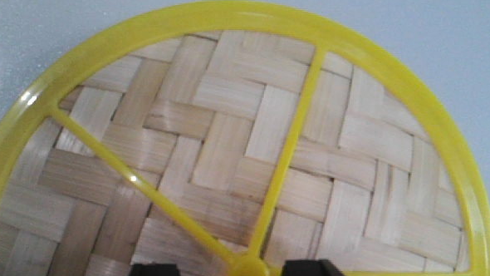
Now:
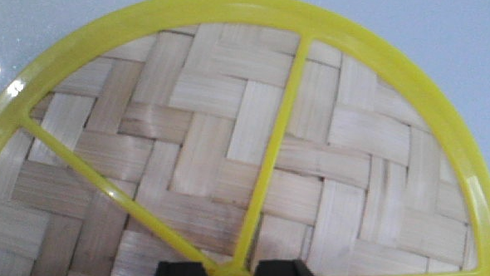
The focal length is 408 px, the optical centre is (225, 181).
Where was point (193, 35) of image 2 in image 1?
[217, 40]
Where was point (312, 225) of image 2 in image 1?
[322, 222]
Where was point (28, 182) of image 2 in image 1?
[55, 169]
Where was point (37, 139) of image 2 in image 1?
[65, 128]
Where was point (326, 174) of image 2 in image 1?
[336, 176]
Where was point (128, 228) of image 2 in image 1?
[150, 216]
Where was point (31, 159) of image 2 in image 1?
[58, 147]
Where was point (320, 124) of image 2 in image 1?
[331, 129]
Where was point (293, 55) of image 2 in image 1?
[309, 64]
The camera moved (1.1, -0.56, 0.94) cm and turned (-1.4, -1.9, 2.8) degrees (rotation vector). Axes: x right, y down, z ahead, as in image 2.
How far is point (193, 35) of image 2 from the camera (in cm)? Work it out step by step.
Same point in image 1: (217, 40)
Lens distortion: small
Without the rotation = (217, 40) rotated by (1.4, 1.9, -2.8) degrees = (223, 29)
Shift in x = 223 − 193 = 30 px
Pixels from centre = 223 − 225 = -2 px
Depth = (focal length × move right − pixels from centre × move ahead) ÷ shift = (408 × 1.1 − (-2) × 0.94) ÷ 30 = (448.8 − (-1.88)) ÷ 30 = 450.68 ÷ 30 = 15.0 cm
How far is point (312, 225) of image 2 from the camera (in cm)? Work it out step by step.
Same point in image 1: (322, 222)
Lens distortion: small
Without the rotation = (322, 222) rotated by (1.4, 1.9, -2.8) degrees = (338, 207)
Shift in x = 338 − 312 = 26 px
Pixels from centre = 338 − 225 = 113 px
Depth = (focal length × move right − pixels from centre × move ahead) ÷ shift = (408 × 1.1 − 113 × 0.94) ÷ 26 = (448.8 − 106.22) ÷ 26 = 342.58 ÷ 26 = 13.2 cm
